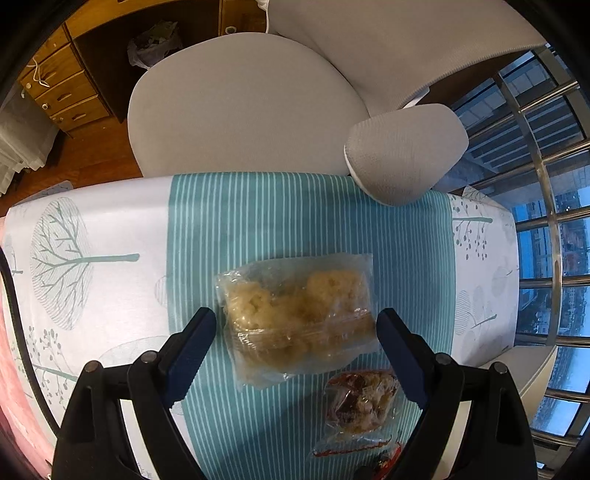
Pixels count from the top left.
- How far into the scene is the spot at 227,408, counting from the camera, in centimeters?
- The depth is 11.9cm.
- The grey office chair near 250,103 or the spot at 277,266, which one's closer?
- The spot at 277,266 is nearer.
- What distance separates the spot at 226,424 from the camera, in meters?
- About 0.117m.
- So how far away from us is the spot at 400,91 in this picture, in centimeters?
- It's roughly 28.1cm from the lens.
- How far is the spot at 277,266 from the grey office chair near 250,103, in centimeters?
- ~37.1cm
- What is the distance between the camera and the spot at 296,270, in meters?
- It's 0.115m away.
